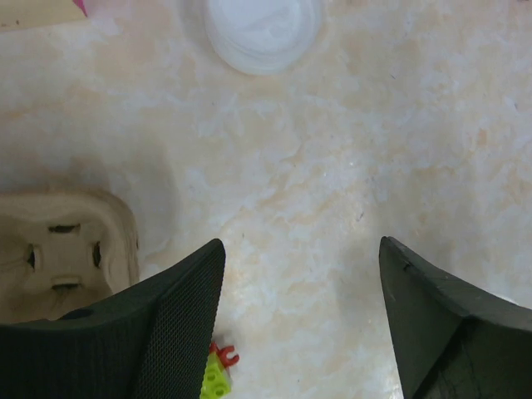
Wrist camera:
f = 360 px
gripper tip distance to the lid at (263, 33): 21.8 centimeters.
